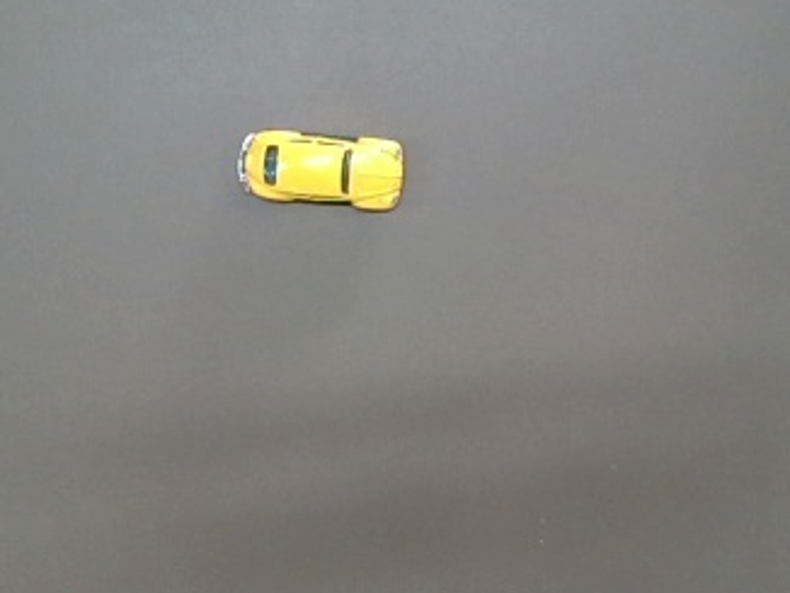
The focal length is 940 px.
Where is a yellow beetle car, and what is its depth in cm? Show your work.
Location: (284, 163)
Endpoints: (238, 163), (402, 176)
Span in pixels = √((402 − 238)² + (176 − 163)²) = 165 px
True span ≈ 11.1 cm
Distance = focal length × true span / span in pixels = 940 × 11.1 / 165 = 63.2 cm
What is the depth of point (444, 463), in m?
0.685
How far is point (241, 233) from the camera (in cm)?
64.9
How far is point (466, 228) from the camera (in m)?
0.652
